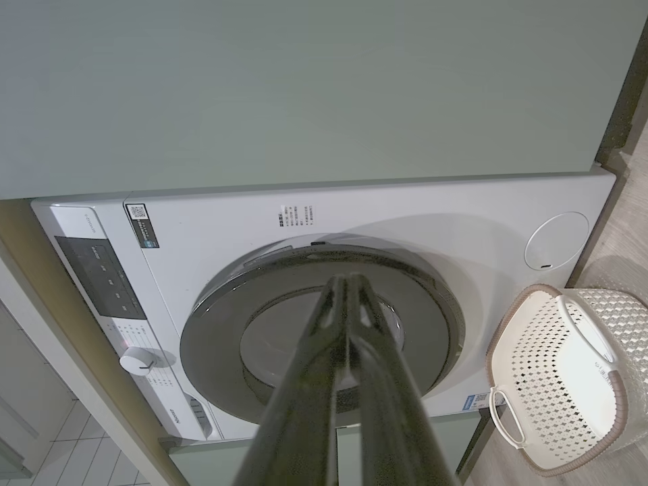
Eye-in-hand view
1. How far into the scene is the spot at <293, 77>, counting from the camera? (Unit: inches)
13.9 inches
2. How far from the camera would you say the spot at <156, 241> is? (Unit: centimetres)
45.8 centimetres
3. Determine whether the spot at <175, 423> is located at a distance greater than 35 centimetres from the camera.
Yes
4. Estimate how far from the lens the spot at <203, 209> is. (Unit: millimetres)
428 millimetres
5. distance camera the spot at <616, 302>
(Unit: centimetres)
41.6 centimetres
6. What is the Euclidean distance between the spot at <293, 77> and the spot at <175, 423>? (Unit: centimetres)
73.1 centimetres
